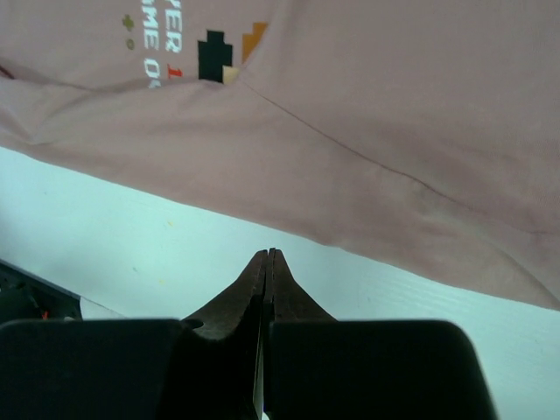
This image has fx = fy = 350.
Depth-wise, of pixel <350, 234> and pixel <492, 162>, the nearer is pixel <492, 162>.
Pixel <314, 199> sits 24 centimetres from the camera.
Between pixel <115, 144> and pixel <385, 24>, the greater distance from the camera belongs to pixel <115, 144>.
